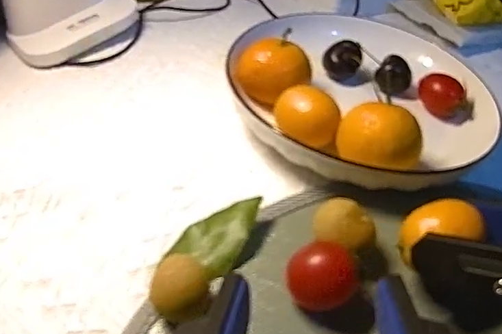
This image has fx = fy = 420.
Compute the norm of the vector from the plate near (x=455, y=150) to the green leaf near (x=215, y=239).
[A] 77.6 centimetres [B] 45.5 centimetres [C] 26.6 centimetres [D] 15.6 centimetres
[D]
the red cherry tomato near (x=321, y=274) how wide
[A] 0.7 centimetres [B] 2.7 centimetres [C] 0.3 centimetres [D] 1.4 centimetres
[B]
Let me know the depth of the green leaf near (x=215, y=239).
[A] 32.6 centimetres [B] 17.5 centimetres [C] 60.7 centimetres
[B]
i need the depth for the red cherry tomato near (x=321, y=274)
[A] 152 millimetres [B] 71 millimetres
[A]
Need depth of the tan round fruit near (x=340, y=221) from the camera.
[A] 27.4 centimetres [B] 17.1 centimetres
[B]
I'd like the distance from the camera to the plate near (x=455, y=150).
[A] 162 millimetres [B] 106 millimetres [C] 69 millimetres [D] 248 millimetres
[D]
